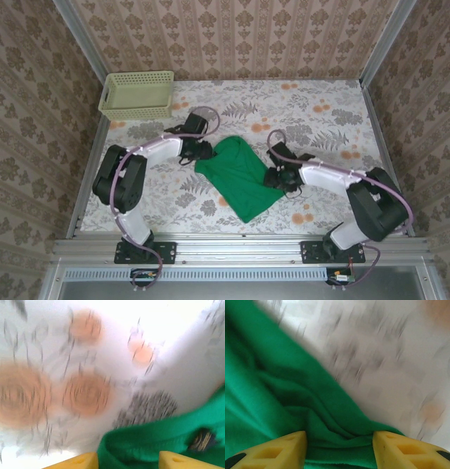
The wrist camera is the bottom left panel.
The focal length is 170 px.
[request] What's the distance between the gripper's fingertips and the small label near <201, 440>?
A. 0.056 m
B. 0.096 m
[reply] A
